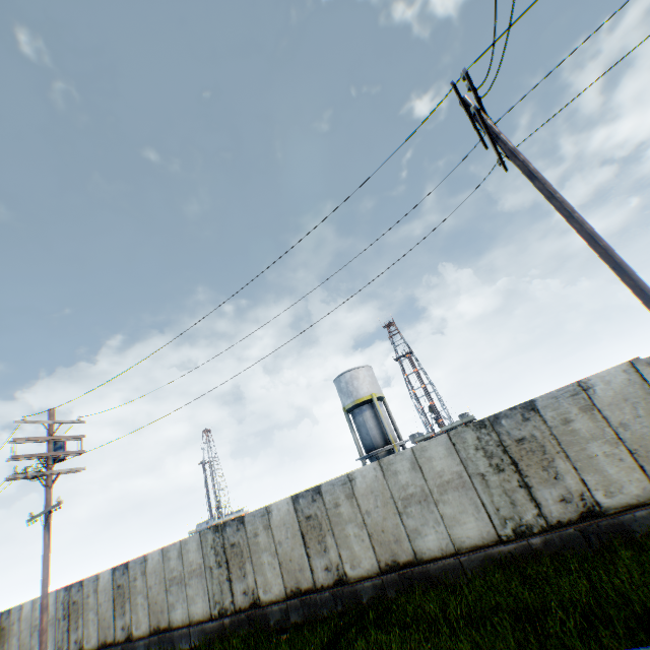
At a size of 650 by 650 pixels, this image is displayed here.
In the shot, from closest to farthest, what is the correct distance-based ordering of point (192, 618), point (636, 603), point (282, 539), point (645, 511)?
point (636, 603), point (645, 511), point (282, 539), point (192, 618)

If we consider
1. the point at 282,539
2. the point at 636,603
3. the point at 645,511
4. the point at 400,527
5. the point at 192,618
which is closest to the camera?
the point at 636,603

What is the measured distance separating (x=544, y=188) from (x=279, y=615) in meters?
14.4

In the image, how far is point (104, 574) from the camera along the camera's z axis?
15680mm

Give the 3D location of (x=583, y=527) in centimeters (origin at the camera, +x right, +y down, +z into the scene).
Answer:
(624, 489, 785)

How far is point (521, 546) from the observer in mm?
8320

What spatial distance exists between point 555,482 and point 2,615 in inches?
1178

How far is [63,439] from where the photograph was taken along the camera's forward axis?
13195mm

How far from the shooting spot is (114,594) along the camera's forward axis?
49.3 feet

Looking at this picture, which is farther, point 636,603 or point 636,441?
point 636,441

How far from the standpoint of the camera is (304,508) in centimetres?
1150

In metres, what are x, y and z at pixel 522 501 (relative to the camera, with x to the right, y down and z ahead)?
(5.21, 4.65, 8.57)

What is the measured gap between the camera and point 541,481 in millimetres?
8469

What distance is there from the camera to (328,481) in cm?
1130

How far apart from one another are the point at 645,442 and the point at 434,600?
20.6 ft

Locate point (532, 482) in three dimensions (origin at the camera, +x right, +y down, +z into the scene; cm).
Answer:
(547, 416, 855)

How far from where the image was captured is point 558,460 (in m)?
8.41

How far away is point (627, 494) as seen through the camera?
7.65 meters

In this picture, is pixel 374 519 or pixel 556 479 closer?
pixel 556 479

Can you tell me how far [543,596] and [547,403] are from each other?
4.49 meters

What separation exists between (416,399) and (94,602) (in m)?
72.3

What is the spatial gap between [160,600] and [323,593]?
8064mm

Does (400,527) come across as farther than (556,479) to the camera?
Yes
